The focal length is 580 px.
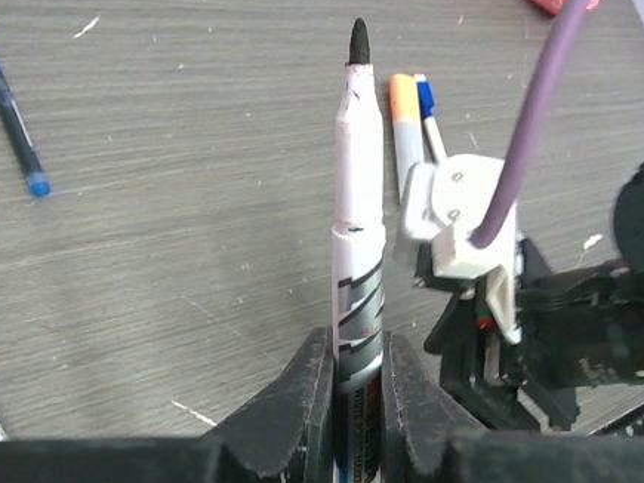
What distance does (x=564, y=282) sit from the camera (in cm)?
25.8

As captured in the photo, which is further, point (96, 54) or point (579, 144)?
point (579, 144)

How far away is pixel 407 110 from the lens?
46.1 centimetres

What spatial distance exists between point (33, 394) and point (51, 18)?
0.768ft

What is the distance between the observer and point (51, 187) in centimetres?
34.2

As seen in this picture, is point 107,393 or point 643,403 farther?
point 643,403

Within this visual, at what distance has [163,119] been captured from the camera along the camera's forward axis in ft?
1.273

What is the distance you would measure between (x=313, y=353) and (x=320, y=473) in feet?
0.116

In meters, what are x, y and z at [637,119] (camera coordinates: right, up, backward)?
(0.359, 0.139, -0.641)

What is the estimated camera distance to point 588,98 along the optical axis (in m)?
0.612

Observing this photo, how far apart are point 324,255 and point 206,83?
14.4cm

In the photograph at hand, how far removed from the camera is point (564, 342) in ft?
0.825

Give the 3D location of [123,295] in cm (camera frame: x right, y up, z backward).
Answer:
(-11.2, -3.1, -33.5)

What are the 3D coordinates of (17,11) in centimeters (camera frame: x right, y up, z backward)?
(-18.6, 14.0, -37.4)

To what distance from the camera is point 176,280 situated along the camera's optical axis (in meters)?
0.351

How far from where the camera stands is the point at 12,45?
0.365 m

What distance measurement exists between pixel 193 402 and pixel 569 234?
36.7 centimetres

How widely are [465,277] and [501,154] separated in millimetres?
328

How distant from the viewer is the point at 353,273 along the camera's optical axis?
0.106m

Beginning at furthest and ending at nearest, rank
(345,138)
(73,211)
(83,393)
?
(73,211)
(83,393)
(345,138)

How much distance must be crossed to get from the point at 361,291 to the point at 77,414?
0.819 ft

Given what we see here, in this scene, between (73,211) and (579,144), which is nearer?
(73,211)

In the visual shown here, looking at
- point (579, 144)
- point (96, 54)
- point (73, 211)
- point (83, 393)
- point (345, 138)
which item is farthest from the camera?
point (579, 144)
